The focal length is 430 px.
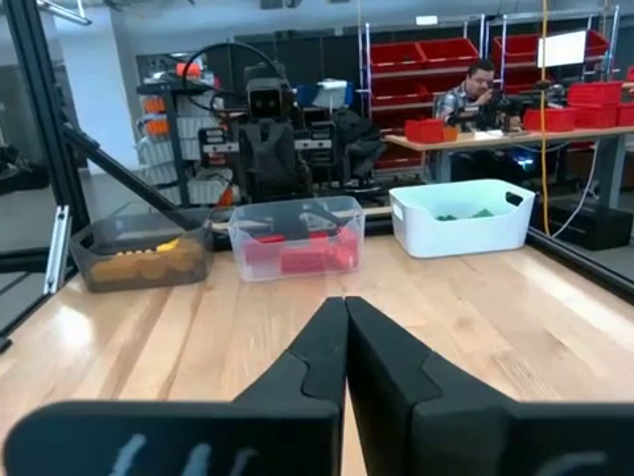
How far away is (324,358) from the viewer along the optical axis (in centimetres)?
7.2

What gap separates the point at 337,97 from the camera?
3.477 m

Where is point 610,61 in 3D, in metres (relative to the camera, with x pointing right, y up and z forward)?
(2.728, 1.639, 4.071)

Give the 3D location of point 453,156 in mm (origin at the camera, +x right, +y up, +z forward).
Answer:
(843, 502, 2689)

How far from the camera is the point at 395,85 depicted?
12.677 ft

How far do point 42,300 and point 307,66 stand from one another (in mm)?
3651

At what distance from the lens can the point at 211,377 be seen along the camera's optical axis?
0.384 m

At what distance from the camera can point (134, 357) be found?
0.422 meters

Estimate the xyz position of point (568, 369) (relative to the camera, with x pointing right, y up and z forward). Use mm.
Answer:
(211, -111, 366)

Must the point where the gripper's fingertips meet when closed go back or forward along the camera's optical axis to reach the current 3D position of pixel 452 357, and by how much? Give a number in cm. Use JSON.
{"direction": "forward", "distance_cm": 28.2}

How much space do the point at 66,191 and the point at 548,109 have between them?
258.7 centimetres

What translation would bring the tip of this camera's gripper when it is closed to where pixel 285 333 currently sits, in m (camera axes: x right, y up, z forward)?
(-0.039, -0.081, 0.339)

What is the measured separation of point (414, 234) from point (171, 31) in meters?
4.127

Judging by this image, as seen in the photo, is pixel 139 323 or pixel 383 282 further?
pixel 383 282

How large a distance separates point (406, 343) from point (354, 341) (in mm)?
11

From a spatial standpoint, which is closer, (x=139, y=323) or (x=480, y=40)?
(x=139, y=323)

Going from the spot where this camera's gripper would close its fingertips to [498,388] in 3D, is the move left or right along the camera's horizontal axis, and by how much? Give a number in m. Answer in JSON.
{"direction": "right", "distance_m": 0.140}

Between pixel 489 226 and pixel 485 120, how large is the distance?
7.034 feet

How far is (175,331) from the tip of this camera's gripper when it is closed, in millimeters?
405

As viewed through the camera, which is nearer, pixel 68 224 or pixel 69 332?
pixel 69 332

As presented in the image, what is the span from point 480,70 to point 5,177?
2787 mm

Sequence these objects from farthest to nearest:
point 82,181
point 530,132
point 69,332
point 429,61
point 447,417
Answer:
point 429,61 > point 530,132 > point 82,181 > point 69,332 > point 447,417

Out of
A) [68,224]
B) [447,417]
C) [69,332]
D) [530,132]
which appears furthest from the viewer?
[530,132]

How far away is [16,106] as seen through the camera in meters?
3.873

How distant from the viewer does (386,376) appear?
68 millimetres

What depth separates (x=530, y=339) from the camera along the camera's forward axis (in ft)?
1.349

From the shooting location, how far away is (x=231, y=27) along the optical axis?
13.004 ft
